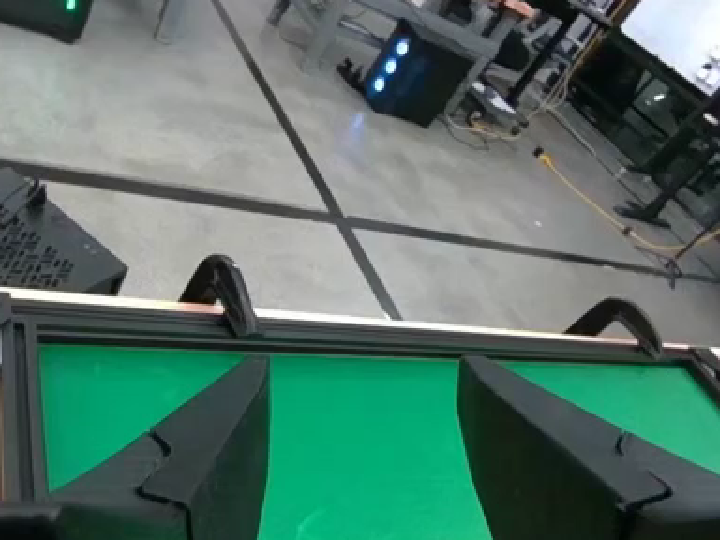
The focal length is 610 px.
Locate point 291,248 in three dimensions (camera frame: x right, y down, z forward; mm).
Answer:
(-240, -74, 2083)

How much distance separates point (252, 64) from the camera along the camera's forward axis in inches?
119.93

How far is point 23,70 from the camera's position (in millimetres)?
2033

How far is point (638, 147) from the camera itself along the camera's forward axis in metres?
5.204

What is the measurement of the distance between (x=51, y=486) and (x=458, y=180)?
10.332 ft

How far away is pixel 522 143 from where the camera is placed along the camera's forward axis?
4433 mm

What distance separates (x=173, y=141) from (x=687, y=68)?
13.190 feet

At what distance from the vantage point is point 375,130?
325.1cm

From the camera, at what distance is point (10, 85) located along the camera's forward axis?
1936 millimetres

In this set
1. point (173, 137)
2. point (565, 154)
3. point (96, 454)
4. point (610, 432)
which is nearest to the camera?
point (610, 432)

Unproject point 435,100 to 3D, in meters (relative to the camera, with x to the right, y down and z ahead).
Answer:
(0.425, -0.972, 3.534)

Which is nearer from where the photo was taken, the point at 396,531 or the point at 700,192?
the point at 396,531

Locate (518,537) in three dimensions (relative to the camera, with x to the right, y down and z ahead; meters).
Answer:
(0.021, 0.036, 0.084)

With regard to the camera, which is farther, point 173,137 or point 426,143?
point 426,143

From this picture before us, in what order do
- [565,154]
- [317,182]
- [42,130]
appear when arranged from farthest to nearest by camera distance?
[565,154], [317,182], [42,130]

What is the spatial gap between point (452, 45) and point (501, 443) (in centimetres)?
351.1

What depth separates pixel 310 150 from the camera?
8.853ft

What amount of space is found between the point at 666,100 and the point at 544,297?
10.158 ft

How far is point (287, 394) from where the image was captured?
0.441 meters

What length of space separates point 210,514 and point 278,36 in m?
3.762

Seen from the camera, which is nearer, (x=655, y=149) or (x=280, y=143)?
(x=280, y=143)

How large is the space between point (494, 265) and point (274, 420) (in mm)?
2465

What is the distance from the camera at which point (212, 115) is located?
8.118ft
